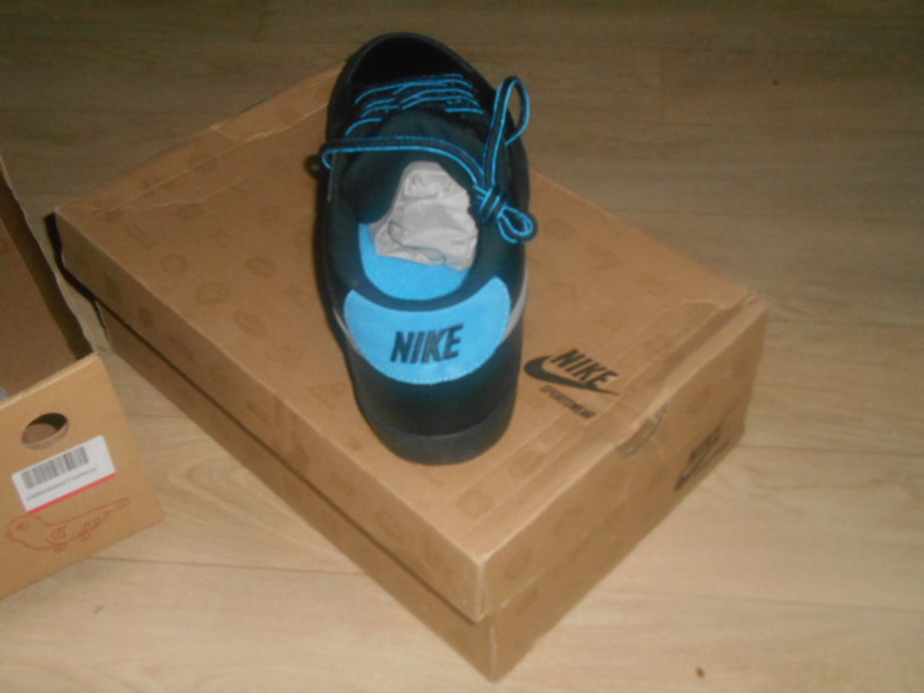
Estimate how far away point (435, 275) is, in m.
0.586
